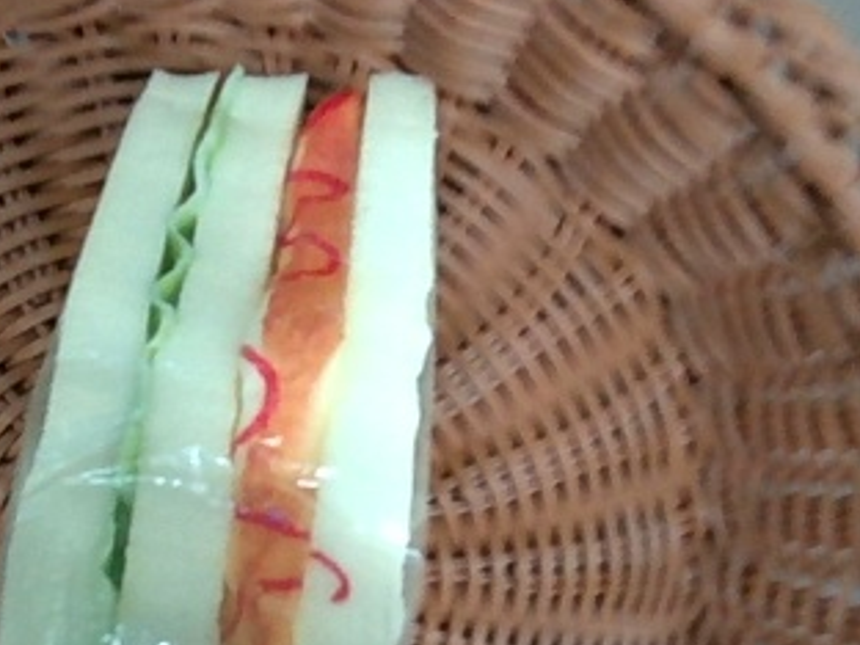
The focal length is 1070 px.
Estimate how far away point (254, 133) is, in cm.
15.7
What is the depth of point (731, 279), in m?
0.195
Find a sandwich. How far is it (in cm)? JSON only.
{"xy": [246, 527], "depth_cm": 12.6}
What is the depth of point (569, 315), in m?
0.210
